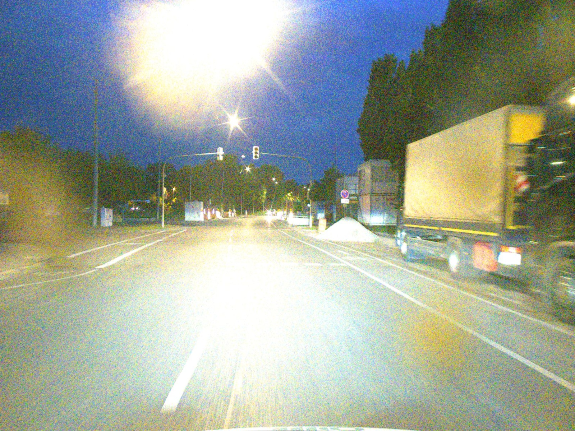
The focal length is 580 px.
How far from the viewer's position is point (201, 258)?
61.1 ft

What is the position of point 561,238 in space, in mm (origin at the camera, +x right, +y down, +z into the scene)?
(4375, 345, 9270)

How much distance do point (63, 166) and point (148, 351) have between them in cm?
4536

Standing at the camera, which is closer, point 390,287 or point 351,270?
point 390,287

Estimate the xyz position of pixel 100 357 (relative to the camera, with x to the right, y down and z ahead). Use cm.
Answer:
(-202, 146, 626)

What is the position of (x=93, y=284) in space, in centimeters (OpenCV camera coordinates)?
(-413, 139, 1234)

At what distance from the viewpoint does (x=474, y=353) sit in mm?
6465

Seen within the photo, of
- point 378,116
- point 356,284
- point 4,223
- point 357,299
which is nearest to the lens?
point 357,299

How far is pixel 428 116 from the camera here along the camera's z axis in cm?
3868

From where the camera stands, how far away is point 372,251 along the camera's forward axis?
23153 mm

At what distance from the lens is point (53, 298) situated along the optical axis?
10.3m

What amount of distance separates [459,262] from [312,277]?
377cm

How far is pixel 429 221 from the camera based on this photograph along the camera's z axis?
16.0m

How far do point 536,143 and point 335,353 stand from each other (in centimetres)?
555

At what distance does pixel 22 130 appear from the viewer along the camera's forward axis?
3828cm

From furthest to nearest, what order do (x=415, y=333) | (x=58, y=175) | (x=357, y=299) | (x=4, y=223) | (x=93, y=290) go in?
(x=4, y=223) > (x=58, y=175) > (x=93, y=290) > (x=357, y=299) > (x=415, y=333)

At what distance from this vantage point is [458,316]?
8846mm

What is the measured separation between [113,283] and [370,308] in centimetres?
597

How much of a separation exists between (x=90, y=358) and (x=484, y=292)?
829 cm

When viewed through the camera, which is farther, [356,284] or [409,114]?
[409,114]

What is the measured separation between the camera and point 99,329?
25.2ft

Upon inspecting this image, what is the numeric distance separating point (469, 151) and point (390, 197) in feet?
119

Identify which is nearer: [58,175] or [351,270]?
[351,270]
